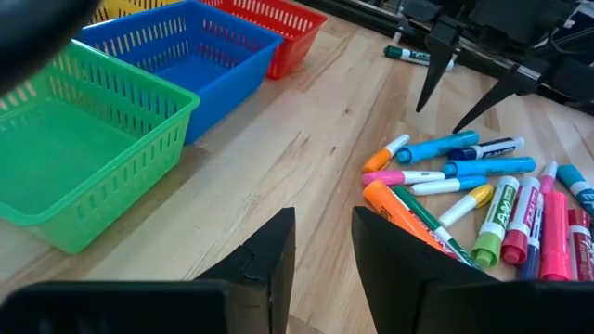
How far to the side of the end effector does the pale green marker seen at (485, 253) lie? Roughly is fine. 13cm to the right
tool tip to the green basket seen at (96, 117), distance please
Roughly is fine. roughly 21cm
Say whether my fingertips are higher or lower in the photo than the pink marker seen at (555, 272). higher
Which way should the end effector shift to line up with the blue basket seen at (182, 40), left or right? left
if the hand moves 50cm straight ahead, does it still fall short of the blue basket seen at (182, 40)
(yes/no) no
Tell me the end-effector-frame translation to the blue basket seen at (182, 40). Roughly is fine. 14cm to the left / 8cm up / 25cm forward
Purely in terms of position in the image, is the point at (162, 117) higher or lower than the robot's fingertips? higher
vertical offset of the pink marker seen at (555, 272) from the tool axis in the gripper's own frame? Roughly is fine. 9cm down
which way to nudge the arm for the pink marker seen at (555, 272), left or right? right
